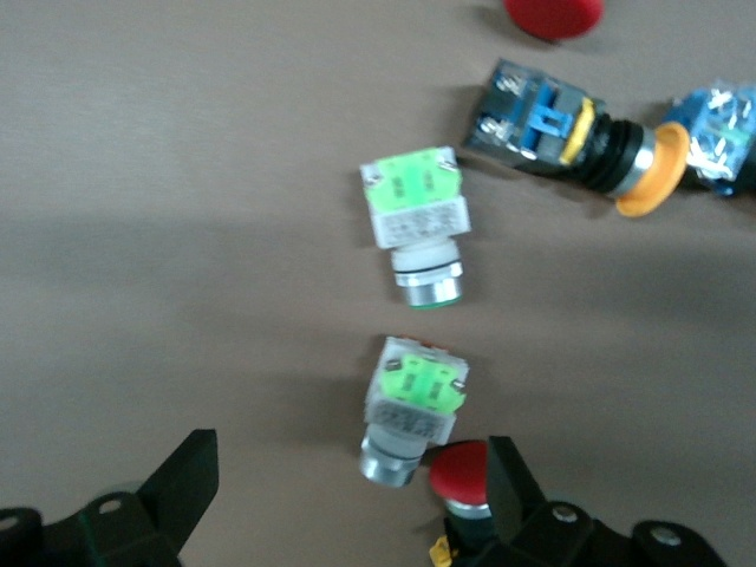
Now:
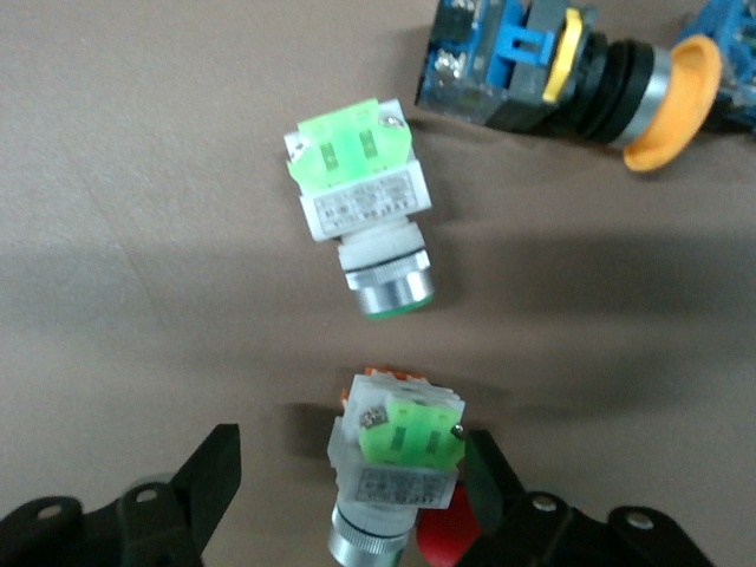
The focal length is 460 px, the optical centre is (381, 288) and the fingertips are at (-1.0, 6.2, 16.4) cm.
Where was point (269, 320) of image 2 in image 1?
[328, 301]
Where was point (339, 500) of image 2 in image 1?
[369, 432]
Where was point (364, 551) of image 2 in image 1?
[386, 468]
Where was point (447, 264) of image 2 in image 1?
[472, 270]
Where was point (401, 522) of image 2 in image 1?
[411, 449]
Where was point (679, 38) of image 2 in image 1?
[663, 121]
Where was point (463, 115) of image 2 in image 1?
[497, 158]
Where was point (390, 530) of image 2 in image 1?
[404, 453]
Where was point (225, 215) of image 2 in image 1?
[300, 216]
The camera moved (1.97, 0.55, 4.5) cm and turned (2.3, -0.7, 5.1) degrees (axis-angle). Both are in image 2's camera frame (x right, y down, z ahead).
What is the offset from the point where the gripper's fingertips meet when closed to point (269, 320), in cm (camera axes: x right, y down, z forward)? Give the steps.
Match in image 1: (328, 301)
Lens distortion: small
With the camera's turn undone = (328, 301) rotated by (-2.3, 0.7, -5.1) degrees = (336, 324)
Parallax in x = 336 - 269 = 67 px
Pixels from centre = 336 - 381 = -45 px
Depth = (focal length * move right - pixels from centre * move ahead) / parallax = (460 * 1.97 - (-45) * 4.5) / 67 = (906.2 - (-202.5)) / 67 = 1108.7 / 67 = 16.5 cm
Right of the camera = (x - centre x) * depth / focal length = (269 - 381) * 16.5 / 460 = -4.0 cm
Down from the camera = (y - centre y) * depth / focal length = (320 - 288) * 16.5 / 460 = 1.1 cm
From the fingertips = (right, down, depth) - fingertips = (-4.0, 1.1, 16.5) - (-1.0, 6.2, 16.4) = (-3.0, -5.1, 0.1) cm
Is that point where the fingertips would close? no
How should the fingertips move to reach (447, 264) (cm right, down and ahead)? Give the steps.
Match in image 1: (472, 270)
Lens distortion: small
With the camera's turn undone = (472, 270) rotated by (-2.3, 0.7, -5.1) degrees = (477, 280)
Parallax in x = 477 - 447 = 30 px
Pixels from centre = 477 - 381 = 96 px
Depth = (focal length * move right - pixels from centre * move ahead) / parallax = (460 * 1.97 - 96 * 4.5) / 30 = (906.2 - 432) / 30 = 474.2 / 30 = 15.8 cm
Right of the camera = (x - centre x) * depth / focal length = (447 - 381) * 15.8 / 460 = 2.3 cm
Down from the camera = (y - centre y) * depth / focal length = (264 - 288) * 15.8 / 460 = -0.8 cm
From the fingertips = (right, down, depth) - fingertips = (2.3, -0.8, 15.8) - (-1.0, 6.2, 16.4) = (3.3, -7.0, -0.6) cm
Is that point where the fingertips would close? no
